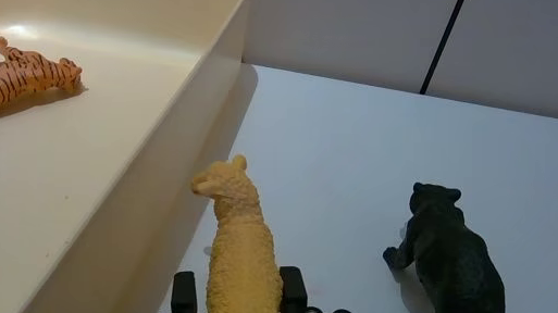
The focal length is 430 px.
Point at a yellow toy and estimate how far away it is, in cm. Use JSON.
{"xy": [238, 238], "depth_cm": 16.9}
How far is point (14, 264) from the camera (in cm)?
21.5
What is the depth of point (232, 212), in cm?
17.6
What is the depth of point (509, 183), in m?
0.289
